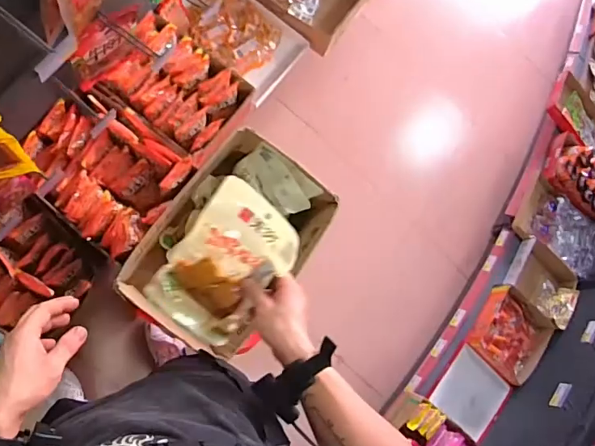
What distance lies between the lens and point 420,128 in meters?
1.900

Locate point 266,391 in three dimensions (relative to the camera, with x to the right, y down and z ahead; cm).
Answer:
(-2.7, 20.2, 58.0)

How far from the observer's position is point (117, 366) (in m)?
1.283

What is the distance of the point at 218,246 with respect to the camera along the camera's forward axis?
2.129 feet

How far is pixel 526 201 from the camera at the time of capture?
1.623 m

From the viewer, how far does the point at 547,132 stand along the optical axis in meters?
1.683

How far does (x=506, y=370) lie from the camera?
157.6cm

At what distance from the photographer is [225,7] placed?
135.1 centimetres

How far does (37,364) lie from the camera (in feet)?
1.321

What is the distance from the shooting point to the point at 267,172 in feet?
3.000
